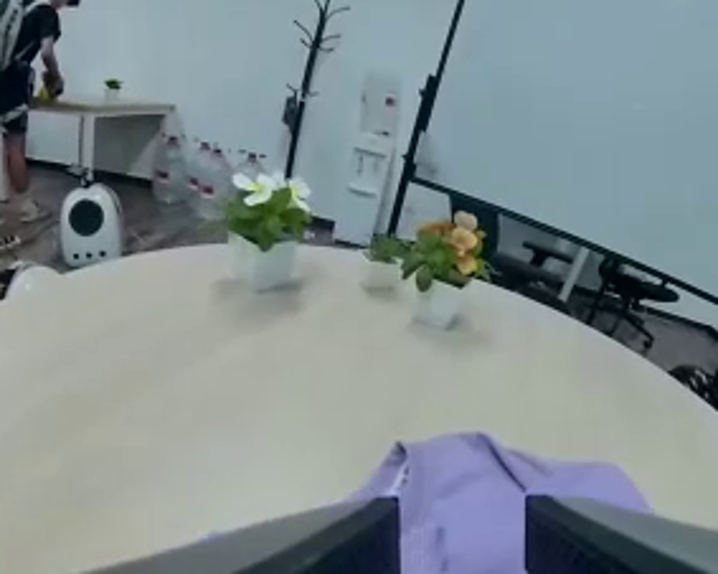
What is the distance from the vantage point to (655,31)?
0.691m

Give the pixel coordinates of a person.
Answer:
(24,100)

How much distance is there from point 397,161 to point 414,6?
116.2 cm

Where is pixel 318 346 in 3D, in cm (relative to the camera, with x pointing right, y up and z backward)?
(-4.5, -6.4, -41.9)

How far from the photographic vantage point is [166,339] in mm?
382

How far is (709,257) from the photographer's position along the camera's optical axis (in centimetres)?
74.7

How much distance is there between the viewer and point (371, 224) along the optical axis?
2.973 meters

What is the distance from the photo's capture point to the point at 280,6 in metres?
2.603

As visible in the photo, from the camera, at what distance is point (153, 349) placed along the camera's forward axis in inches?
14.37

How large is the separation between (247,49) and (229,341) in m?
3.076

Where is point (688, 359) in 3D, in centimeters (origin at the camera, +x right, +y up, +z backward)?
(266.0, -57.9, -235.5)

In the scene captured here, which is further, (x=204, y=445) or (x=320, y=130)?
(x=320, y=130)

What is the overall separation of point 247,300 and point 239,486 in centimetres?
26.7

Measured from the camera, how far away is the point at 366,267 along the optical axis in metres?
0.577

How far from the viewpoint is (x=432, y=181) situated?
1.152 m

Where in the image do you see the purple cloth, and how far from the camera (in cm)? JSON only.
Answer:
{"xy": [503, 486], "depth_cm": 26.5}

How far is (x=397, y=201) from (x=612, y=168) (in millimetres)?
663

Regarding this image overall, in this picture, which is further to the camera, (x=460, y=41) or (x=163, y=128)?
(x=163, y=128)

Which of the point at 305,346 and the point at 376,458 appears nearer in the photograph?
the point at 376,458
